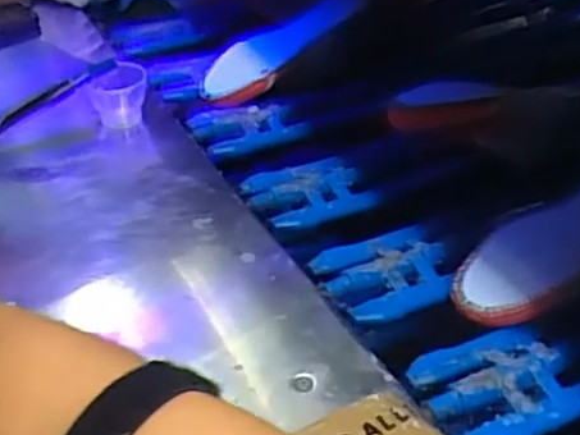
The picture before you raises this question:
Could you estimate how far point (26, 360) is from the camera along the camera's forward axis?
269mm

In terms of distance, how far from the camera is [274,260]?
62.9 centimetres

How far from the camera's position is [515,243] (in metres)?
0.648

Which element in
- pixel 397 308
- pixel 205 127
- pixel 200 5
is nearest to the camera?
pixel 397 308

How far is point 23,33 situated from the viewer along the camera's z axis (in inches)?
38.29

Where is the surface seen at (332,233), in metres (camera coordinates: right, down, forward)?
(0.041, 0.016, 0.764)

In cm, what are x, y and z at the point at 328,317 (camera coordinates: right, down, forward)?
(2.9, 7.6, 57.8)

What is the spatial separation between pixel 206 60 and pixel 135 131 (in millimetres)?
204

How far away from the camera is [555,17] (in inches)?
45.16

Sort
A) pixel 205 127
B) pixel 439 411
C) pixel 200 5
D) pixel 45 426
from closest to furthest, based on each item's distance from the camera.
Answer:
pixel 45 426, pixel 439 411, pixel 205 127, pixel 200 5

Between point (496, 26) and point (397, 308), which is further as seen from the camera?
point (496, 26)

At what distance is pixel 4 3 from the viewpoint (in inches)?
38.74

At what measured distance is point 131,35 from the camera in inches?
40.35

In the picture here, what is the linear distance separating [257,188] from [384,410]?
0.317 m

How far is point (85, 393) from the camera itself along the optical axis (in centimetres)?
26.7

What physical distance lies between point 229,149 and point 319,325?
0.315m

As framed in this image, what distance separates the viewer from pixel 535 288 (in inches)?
24.39

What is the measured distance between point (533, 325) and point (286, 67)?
41.5cm

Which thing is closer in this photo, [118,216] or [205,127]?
[118,216]

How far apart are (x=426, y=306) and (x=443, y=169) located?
0.744ft

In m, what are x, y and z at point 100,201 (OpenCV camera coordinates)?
(-0.172, -0.015, 0.682)

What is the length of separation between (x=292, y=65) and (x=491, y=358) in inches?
16.81

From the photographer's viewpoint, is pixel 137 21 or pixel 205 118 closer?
pixel 205 118
